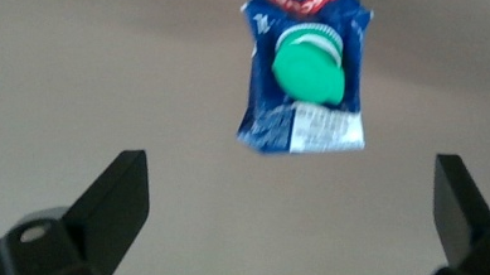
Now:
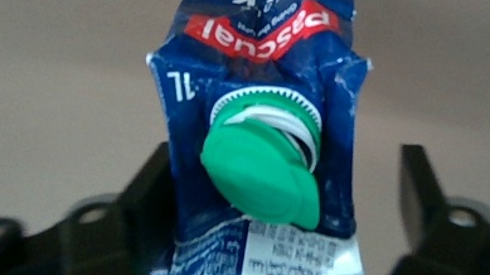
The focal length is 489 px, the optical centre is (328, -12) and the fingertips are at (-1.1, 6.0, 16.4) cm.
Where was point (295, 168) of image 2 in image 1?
[330, 68]
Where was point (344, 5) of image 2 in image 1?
out of view
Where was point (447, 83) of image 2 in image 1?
[425, 52]
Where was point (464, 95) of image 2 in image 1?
[438, 62]
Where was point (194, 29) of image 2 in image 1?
out of view
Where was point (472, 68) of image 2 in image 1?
[446, 41]
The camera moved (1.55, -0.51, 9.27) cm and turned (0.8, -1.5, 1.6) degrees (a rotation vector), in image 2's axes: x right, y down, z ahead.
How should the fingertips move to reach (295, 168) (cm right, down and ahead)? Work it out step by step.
In image 1: (330, 68)
Lens distortion: small
With the camera's turn undone = (330, 68) rotated by (-0.8, 1.5, -1.6) degrees = (345, 75)
Shift in y = 75 - 168 = -93 px
Pixels from centre = 75 - (-12) = 87 px
Depth = (focal length · move down - pixels from centre · move ahead) / shift = (489 · (-0.51) - 87 · 9.27) / (-93) = (-249.39 - 806.49) / (-93) = -1055.88 / (-93) = 11.4 cm
Right of the camera = (x - centre x) · depth / focal length = (295 - 328) · 11.4 / 489 = -0.8 cm
Down from the camera = (y - centre y) · depth / focal length = (168 - (-12)) · 11.4 / 489 = 4.2 cm
From the fingertips = (right, down, depth) - fingertips = (-0.8, 4.2, 11.4) - (-1.1, 6.0, 16.4) = (0.3, -1.8, -5.0) cm
Between the fingers? no
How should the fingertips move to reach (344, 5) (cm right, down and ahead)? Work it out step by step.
In image 1: out of view, so can't triangulate
Estimated depth ≈ 16.6 cm
Right of the camera = (x - centre x) · depth / focal length = (344 - 328) · 16.6 / 489 = 0.5 cm
Down from the camera = (y - centre y) · depth / focal length = (5 - (-12)) · 16.6 / 489 = 0.6 cm
From the fingertips = (right, down, depth) - fingertips = (0.5, 0.6, 16.6) - (-1.1, 6.0, 16.4) = (1.6, -5.4, 0.2) cm
Between the fingers? no
